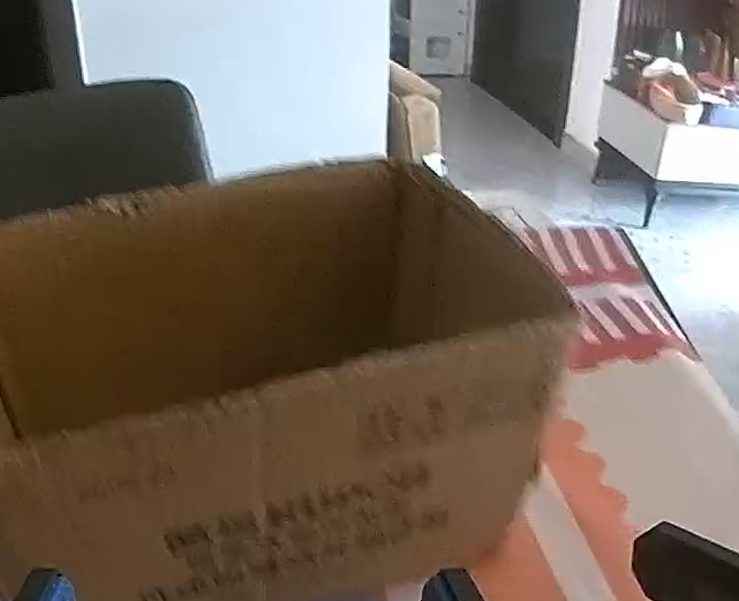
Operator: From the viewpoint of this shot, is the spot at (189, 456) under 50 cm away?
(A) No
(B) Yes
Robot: (B)
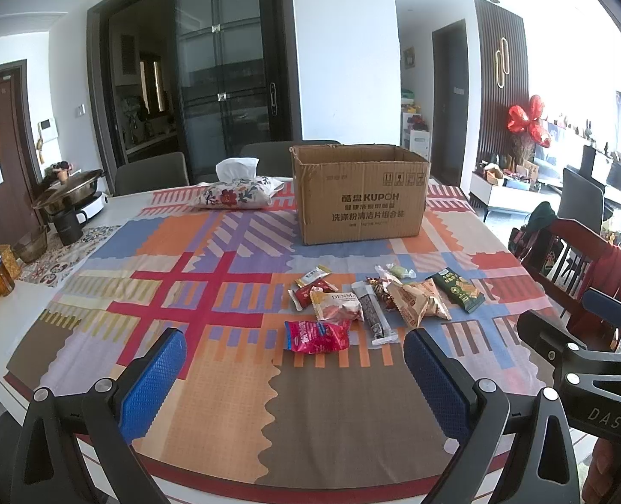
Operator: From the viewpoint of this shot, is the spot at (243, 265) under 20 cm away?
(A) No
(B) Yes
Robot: (A)
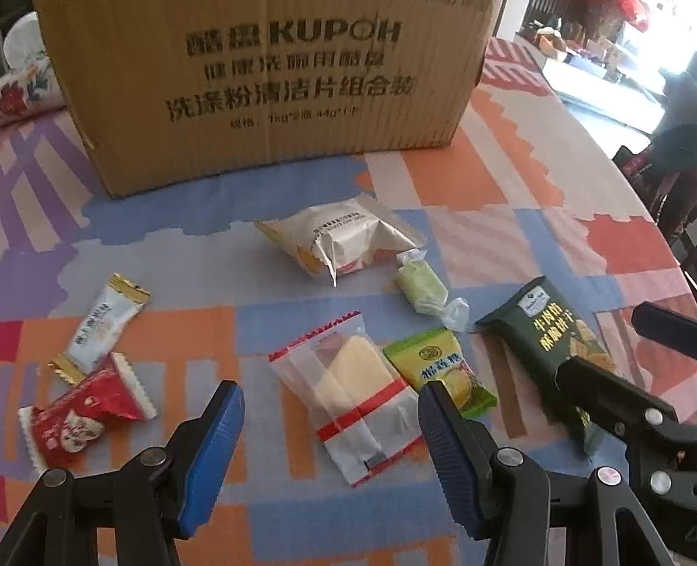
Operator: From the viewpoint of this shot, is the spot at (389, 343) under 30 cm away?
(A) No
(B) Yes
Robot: (B)
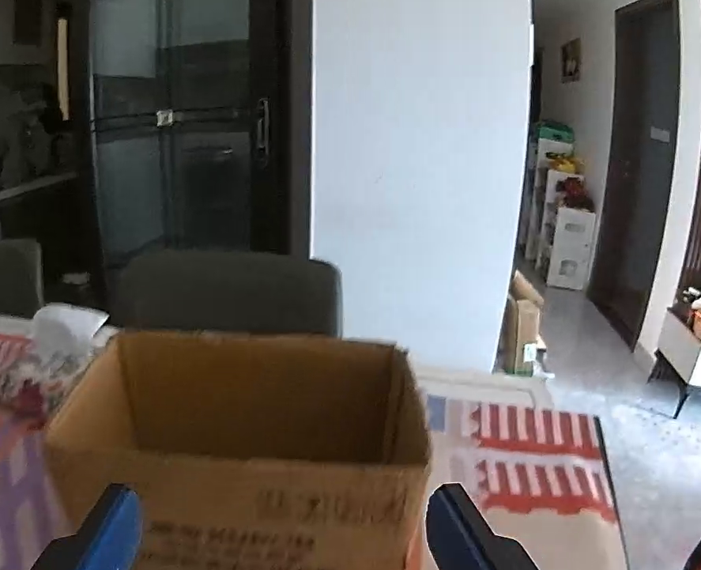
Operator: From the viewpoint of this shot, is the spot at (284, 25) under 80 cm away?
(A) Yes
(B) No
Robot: (B)
